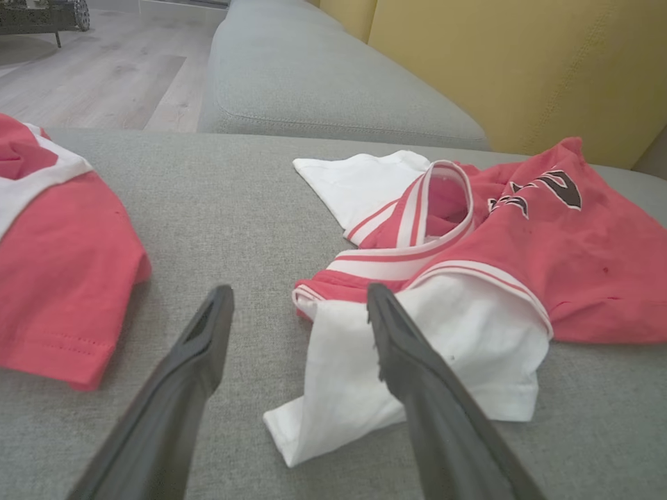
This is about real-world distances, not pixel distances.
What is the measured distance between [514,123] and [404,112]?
0.763 feet

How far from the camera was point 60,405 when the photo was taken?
5.04 inches

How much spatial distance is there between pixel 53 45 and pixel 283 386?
8.612 ft

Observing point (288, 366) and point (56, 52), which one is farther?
point (56, 52)

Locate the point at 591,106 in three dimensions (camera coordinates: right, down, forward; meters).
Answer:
(0.456, -0.254, 0.640)

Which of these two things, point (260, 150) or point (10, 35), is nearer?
point (260, 150)

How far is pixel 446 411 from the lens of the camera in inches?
2.57

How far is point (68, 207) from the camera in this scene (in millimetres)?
150

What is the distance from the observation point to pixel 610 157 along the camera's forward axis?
723 mm

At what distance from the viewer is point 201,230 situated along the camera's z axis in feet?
0.736

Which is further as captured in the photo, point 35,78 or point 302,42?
point 35,78

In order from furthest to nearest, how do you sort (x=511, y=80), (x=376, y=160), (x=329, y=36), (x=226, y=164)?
(x=329, y=36)
(x=511, y=80)
(x=376, y=160)
(x=226, y=164)

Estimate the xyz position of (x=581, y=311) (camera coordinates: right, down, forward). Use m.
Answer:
(0.149, 0.037, 0.214)

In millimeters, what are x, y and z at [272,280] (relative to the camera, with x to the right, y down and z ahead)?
(-37, 18, 204)

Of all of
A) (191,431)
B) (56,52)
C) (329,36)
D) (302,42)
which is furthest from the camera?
(56,52)

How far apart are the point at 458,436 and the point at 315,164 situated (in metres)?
0.286

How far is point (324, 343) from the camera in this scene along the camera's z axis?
5.13 inches

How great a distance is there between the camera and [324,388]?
12.9 centimetres

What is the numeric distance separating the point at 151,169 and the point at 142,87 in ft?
5.199

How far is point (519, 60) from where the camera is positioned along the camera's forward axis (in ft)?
2.265

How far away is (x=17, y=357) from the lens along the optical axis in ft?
0.402

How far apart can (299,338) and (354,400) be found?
5.4 centimetres

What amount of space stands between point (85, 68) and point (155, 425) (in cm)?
216.8
